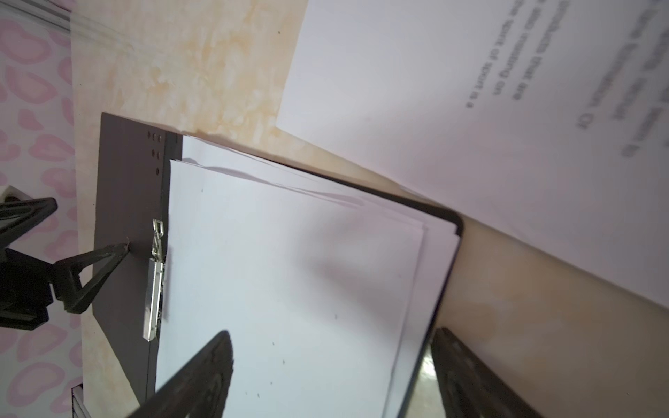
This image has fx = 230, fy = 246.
- From the camera's view, if a tape measure were pulled out from the clip at pixel 155,283 to reach the gripper, which way would it extend, right or left?
= right
- Suppose someone insists the files at pixel 290,270 is not closer to the camera than the folder at pixel 126,202. Are they right or wrong?
= wrong
- Suppose the folder at pixel 126,202 stays put and the files at pixel 290,270 gets nudged away from it. Seen from the camera, does the files at pixel 290,270 slide right or left?
= right
- In a nearest-first ordering of the files at pixel 290,270 and the clip at pixel 155,283 by distance from the camera, would placing the clip at pixel 155,283 second be wrong or correct?
= correct
- To tow the folder at pixel 126,202 closer to the centre of the photo, which side of it should the rope be tied to, left or right?
= right
- Name the side of the files at pixel 290,270 where the clip at pixel 155,283 isn't, right or left.
= right
